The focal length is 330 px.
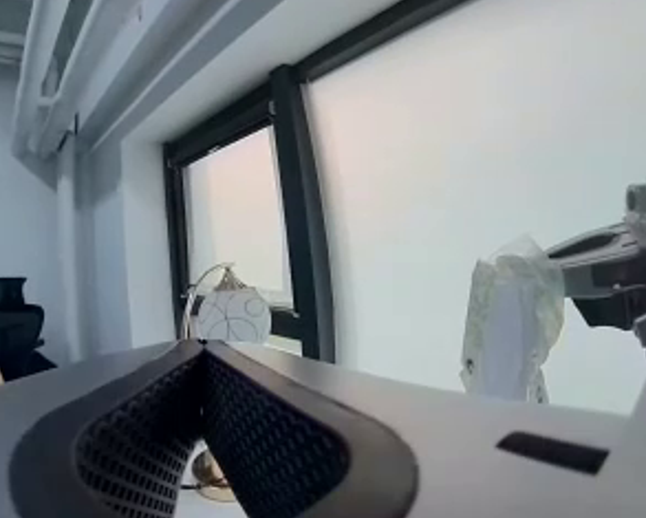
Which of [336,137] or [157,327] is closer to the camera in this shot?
[336,137]

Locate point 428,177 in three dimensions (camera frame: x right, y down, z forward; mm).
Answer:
(299, -214, 944)

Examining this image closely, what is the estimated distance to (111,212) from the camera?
5.091ft

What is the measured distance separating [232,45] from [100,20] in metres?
0.481

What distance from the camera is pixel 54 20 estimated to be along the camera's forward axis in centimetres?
64.2

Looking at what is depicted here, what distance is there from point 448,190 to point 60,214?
210.1cm

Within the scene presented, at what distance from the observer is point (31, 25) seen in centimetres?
62.0

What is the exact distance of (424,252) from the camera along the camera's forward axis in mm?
993

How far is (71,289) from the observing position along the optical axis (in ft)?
5.597

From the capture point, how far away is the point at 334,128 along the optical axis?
3.573ft

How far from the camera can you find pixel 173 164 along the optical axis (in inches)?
61.69

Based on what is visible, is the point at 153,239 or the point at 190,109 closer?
the point at 190,109

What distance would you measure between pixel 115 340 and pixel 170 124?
4.137 ft

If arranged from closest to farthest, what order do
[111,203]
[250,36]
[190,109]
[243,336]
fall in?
1. [243,336]
2. [250,36]
3. [190,109]
4. [111,203]

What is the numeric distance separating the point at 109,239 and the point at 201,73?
1.172 meters

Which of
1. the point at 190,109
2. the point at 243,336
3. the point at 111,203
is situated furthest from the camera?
the point at 111,203

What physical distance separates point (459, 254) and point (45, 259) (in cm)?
253.2

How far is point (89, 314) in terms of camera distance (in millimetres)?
1877

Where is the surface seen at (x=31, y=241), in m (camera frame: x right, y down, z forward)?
(-2.048, -0.020, 1.808)

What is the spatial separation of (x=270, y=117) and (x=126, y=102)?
850 mm

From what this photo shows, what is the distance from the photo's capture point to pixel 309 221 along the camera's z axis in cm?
108.1

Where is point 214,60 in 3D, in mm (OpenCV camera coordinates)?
(-304, -612, 872)

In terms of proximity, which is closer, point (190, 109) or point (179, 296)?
point (190, 109)
